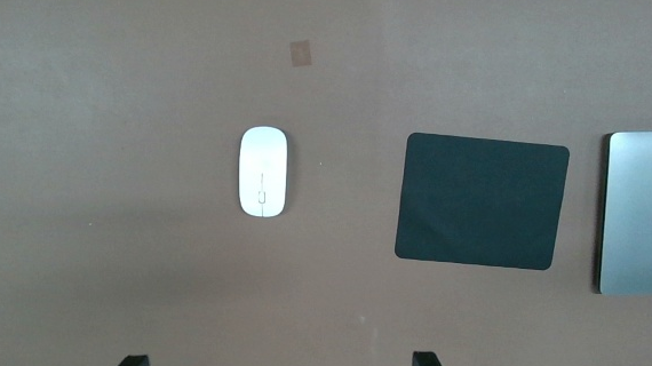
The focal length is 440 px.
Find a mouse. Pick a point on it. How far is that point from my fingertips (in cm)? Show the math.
Where the fingertips would meet: at (283, 361), depth ~ 16.4 cm
Mouse: at (263, 151), depth ~ 54.8 cm
Forward = object depth - fingertip depth = 54.8 - 16.4 = 38.4 cm
Right of the fingertips ~ -4.8 cm
Down from the fingertips ~ -11.4 cm
Straight-line distance = sqrt(forward**2 + right**2 + down**2) = sqrt(38.4**2 + (-4.8)**2 + (-11.4)**2) = 40.3 cm
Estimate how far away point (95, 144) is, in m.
0.56
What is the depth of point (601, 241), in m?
0.57
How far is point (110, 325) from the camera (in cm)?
59.2
